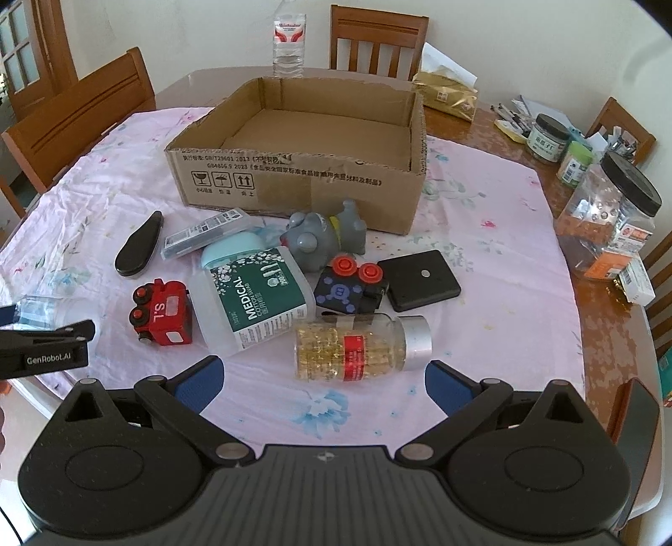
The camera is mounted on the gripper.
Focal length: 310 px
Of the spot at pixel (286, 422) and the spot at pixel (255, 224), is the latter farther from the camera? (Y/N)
Y

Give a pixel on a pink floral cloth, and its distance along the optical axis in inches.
(482, 251), 11.8 inches

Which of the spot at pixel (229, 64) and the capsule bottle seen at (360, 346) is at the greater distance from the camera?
spot at pixel (229, 64)

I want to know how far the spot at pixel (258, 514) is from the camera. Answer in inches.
1.5

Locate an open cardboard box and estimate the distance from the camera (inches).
(303, 185), 10.7 inches

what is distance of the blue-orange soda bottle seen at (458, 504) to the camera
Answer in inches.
Can't see any blue-orange soda bottle

